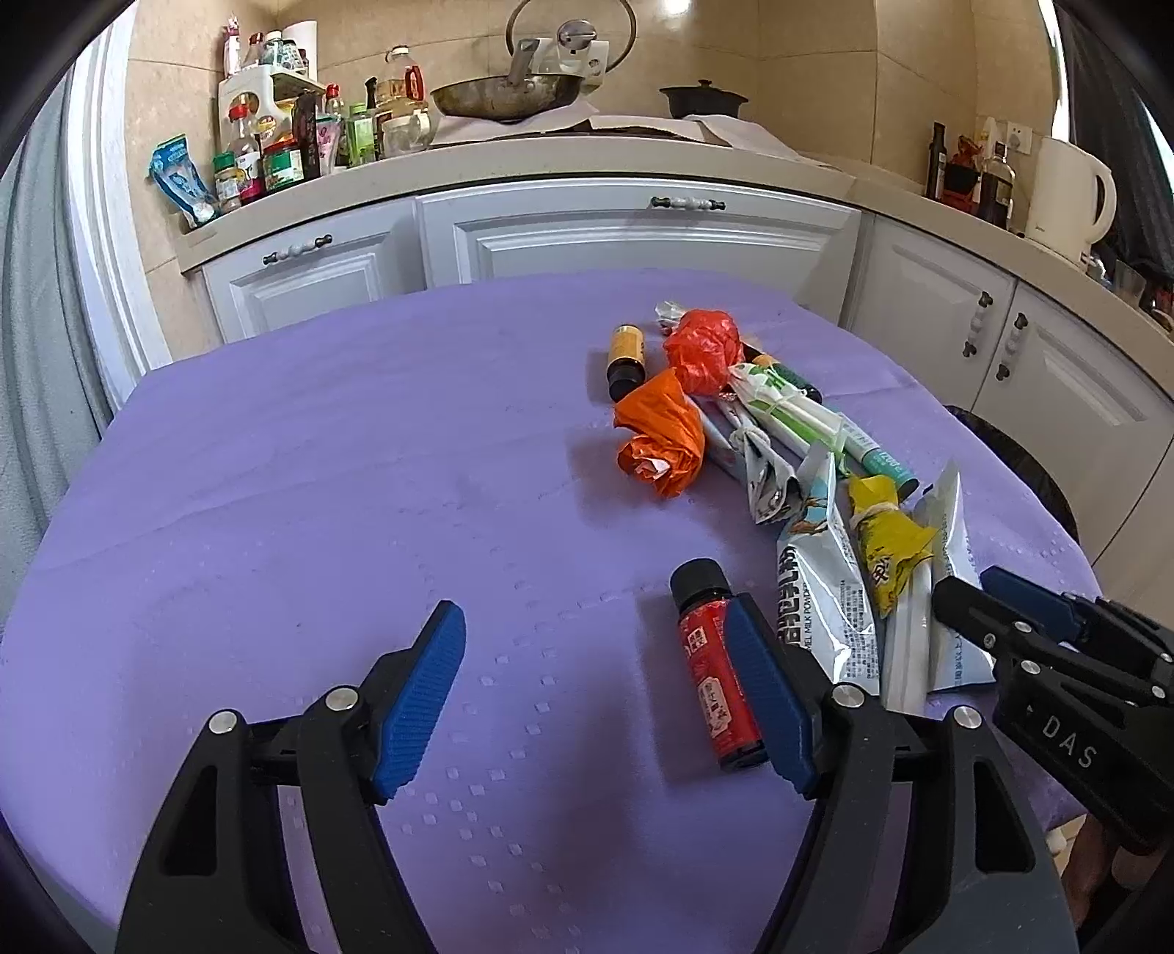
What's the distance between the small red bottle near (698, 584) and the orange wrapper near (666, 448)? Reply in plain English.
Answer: About 64 millimeters, straight-line.
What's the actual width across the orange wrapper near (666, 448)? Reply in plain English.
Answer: That'd be about 42 millimeters.
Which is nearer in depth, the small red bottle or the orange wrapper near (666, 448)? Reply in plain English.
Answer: Going with the small red bottle.
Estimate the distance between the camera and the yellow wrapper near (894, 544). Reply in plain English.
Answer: 150 millimeters or so.
